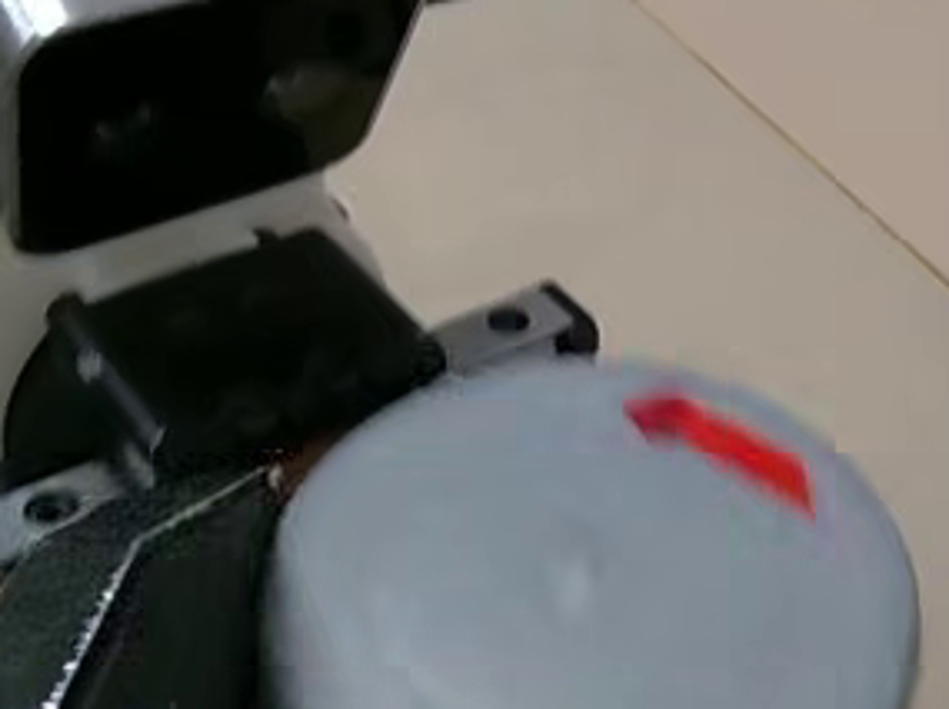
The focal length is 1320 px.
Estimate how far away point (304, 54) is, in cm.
12.8
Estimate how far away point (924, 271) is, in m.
0.45
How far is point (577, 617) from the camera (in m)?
0.09
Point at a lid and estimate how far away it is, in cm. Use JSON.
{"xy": [587, 617], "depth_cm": 9.1}
